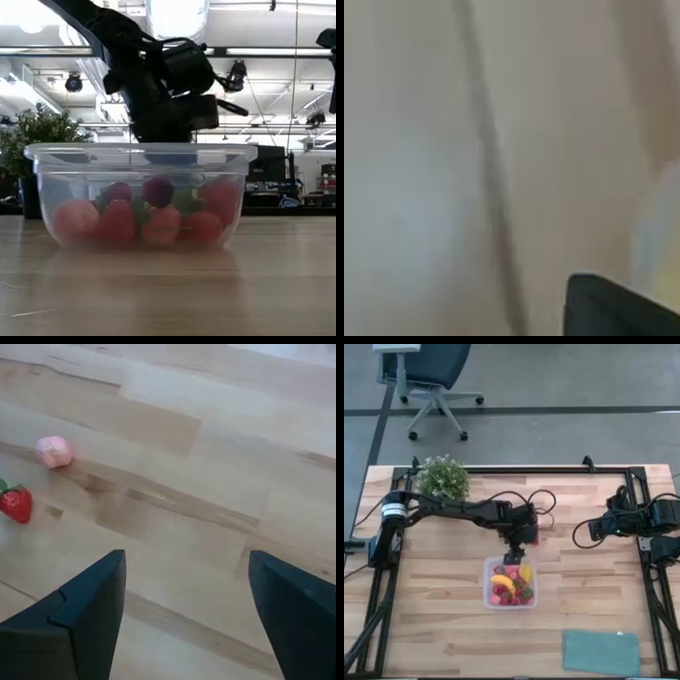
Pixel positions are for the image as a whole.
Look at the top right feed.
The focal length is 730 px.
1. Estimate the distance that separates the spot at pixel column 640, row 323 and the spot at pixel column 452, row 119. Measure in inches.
It comes to 2.8 inches.
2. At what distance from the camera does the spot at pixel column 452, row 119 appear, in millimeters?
The camera is 150 millimeters from the spot at pixel column 452, row 119.
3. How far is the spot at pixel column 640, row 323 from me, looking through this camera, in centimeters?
Close to 9.2 centimeters.
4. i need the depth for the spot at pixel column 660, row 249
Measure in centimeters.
About 14.8 centimeters.
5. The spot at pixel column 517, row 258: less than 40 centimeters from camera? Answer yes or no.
yes
